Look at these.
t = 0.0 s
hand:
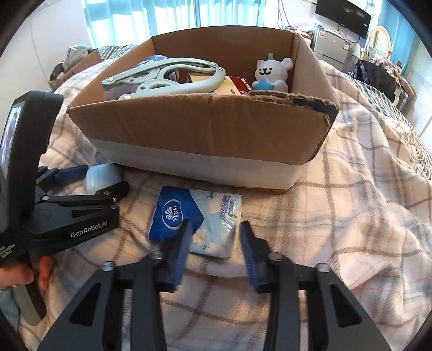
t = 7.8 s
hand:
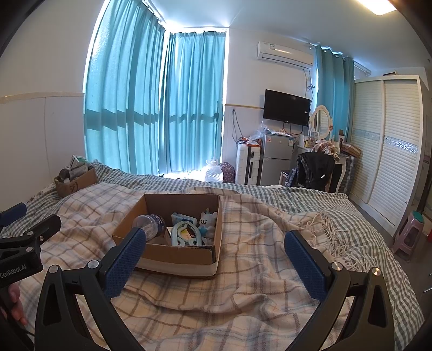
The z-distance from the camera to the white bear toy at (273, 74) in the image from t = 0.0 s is 16 centimetres.
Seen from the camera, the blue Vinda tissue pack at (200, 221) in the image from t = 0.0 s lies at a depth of 13 centimetres.
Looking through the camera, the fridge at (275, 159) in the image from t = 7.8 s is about 204 centimetres away.
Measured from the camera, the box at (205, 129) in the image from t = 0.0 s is 9 centimetres away.
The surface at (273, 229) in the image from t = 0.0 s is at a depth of 13 centimetres.
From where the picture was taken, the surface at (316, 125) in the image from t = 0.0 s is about 7 centimetres away.
